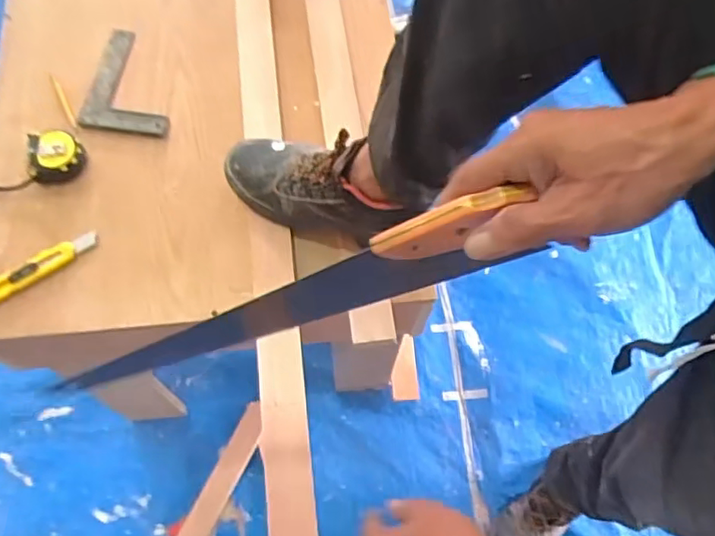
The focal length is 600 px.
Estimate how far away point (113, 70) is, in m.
0.877
